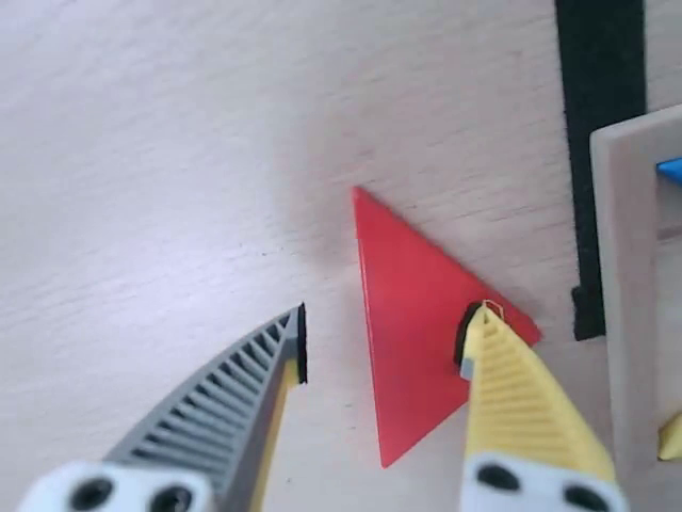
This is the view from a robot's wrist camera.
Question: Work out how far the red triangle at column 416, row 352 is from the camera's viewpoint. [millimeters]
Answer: About 136 mm.

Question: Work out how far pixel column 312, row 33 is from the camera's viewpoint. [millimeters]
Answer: About 106 mm.

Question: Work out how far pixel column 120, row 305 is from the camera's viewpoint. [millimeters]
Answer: About 139 mm.

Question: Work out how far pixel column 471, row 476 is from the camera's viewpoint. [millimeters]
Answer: About 74 mm.

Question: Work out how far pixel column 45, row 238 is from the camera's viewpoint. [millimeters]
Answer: About 129 mm.

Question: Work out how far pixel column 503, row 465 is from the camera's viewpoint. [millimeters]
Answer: About 76 mm.

